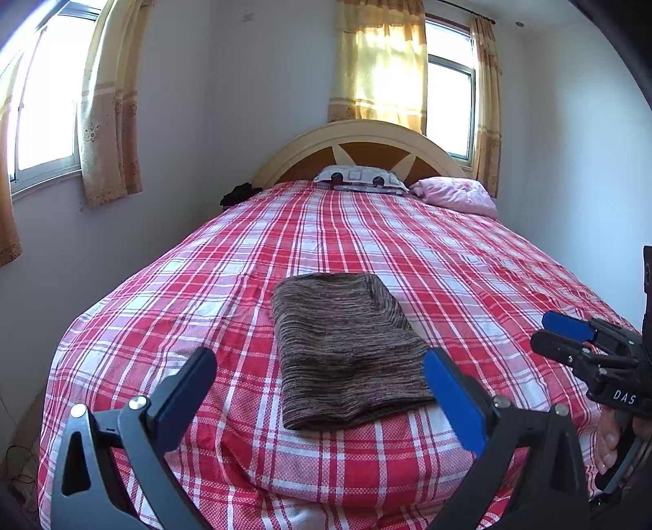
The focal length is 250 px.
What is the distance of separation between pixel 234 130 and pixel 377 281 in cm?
196.1

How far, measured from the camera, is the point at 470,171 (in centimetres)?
166.7

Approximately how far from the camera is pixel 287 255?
0.60 metres

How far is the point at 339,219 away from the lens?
0.93 meters

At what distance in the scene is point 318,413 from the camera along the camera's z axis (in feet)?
0.69

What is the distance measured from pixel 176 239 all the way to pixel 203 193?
564mm

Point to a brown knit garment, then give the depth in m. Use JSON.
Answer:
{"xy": [346, 351], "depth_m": 0.278}

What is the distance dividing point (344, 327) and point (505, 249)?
2.874 ft

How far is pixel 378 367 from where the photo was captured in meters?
0.27

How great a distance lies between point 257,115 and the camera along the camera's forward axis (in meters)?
1.66

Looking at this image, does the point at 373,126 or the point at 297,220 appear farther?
the point at 373,126

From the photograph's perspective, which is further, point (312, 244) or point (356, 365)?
point (312, 244)

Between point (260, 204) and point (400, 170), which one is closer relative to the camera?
point (260, 204)

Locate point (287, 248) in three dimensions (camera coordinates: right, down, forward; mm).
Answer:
(-79, -75, 634)

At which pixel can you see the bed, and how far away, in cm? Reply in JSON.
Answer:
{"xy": [509, 285], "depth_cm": 50.2}

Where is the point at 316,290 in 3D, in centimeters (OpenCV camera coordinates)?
(-0.3, 1.9, 37.4)

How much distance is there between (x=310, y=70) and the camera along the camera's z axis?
1467mm

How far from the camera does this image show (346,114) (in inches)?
62.69

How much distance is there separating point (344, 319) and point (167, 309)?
0.964 ft
